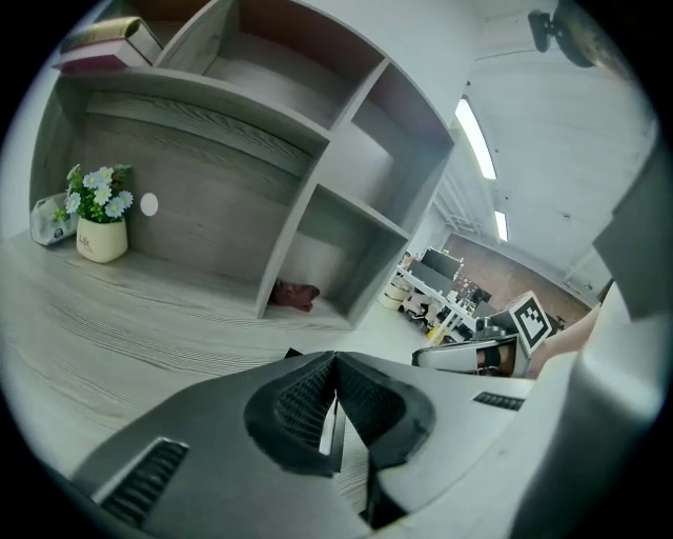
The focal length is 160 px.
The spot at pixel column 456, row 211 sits 3.627 m from the camera.
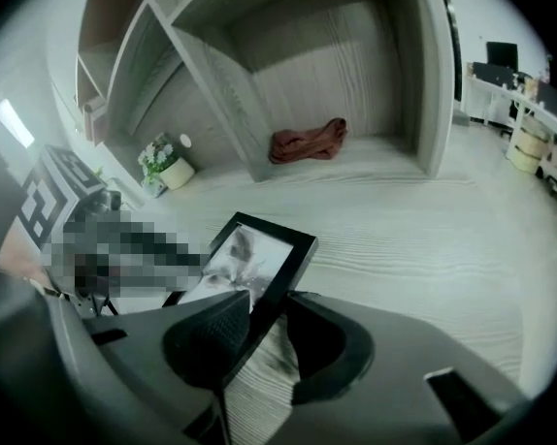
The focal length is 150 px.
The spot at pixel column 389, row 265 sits 0.098 m from the camera.
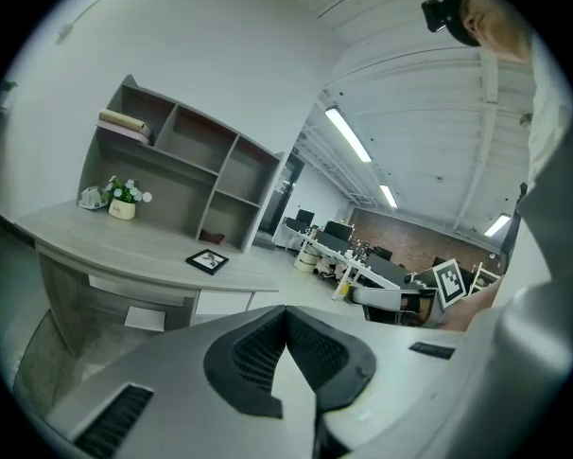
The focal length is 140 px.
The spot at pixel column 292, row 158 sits 3.806 m from the camera.
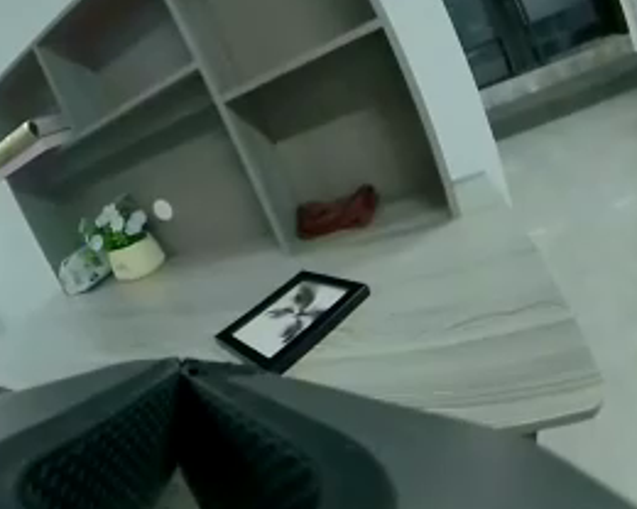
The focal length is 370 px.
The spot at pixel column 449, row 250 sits 0.471 m from the camera.
